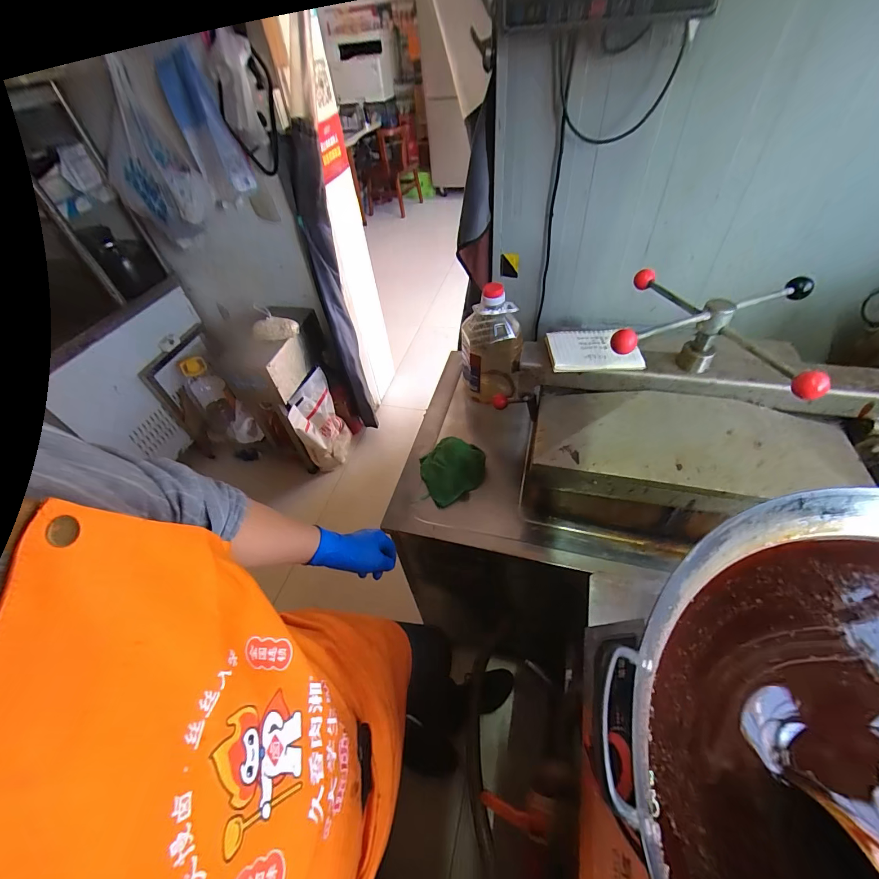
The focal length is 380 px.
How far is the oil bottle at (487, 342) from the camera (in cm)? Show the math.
Edge pixels: (492, 281), (492, 403)
True span ≈ 27.4 cm
Apparent span = 403 − 281 = 122 px
Depth = focal length × true span / apparent span = 380 × 27.4 / 122 = 85.3 cm
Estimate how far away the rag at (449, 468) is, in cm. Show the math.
Edge pixels: (427, 493), (485, 454)
True span ≈ 13.9 cm
Apparent span = √((485 − 427)² + (493 − 454)²) = 70 px
Depth = focal length × true span / apparent span = 380 × 13.9 / 70 = 75.5 cm
